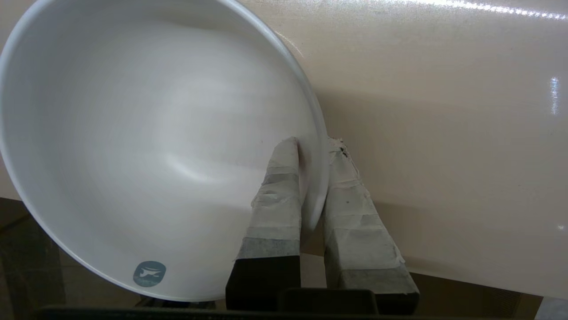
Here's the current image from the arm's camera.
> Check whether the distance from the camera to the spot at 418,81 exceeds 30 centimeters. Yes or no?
no
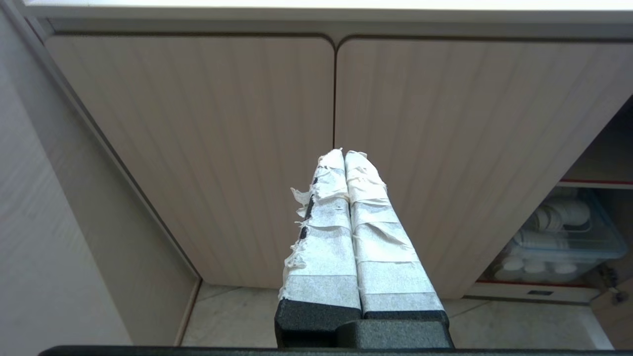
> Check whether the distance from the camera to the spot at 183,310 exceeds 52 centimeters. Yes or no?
yes
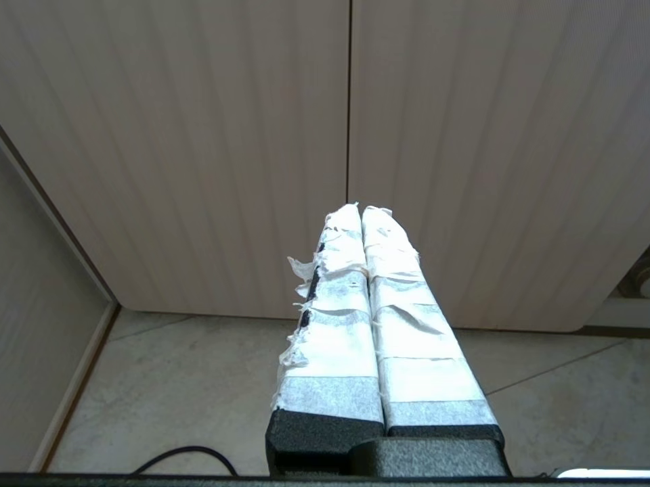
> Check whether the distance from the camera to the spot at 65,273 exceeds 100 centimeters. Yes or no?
no
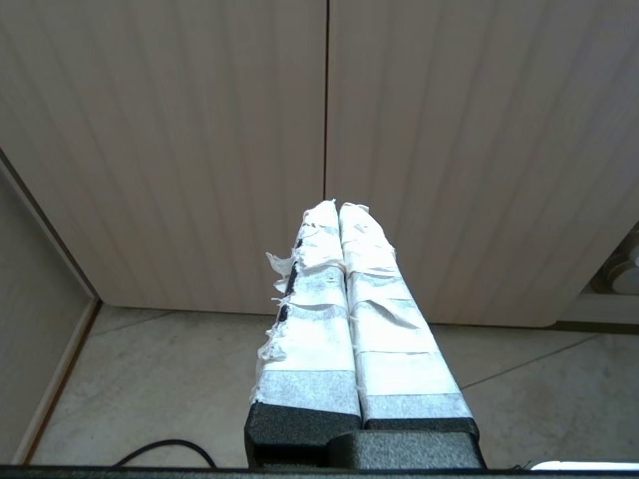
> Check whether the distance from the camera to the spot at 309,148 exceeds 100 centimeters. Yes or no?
no
